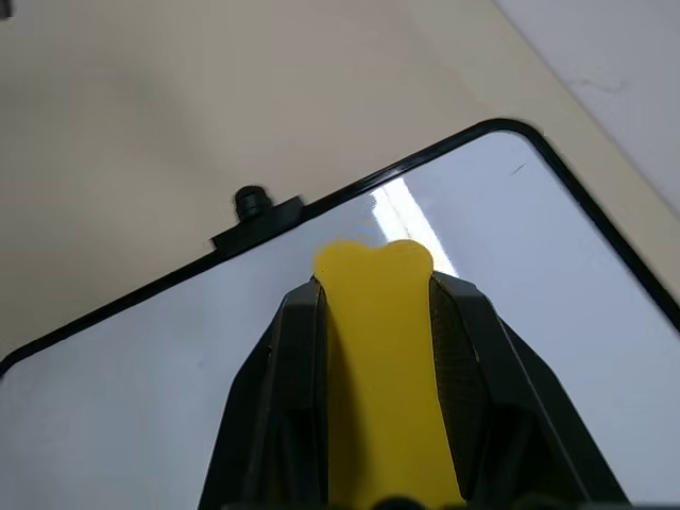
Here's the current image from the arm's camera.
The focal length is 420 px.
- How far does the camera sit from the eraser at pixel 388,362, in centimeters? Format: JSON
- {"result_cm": 9.0}
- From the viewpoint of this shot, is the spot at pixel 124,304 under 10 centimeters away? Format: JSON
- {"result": false}
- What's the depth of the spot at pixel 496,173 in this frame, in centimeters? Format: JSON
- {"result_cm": 14.5}
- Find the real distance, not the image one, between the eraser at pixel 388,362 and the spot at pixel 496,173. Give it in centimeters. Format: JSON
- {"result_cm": 8.8}
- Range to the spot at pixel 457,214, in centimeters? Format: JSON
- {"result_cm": 14.0}
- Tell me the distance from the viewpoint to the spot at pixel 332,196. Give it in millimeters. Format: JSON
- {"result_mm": 152}
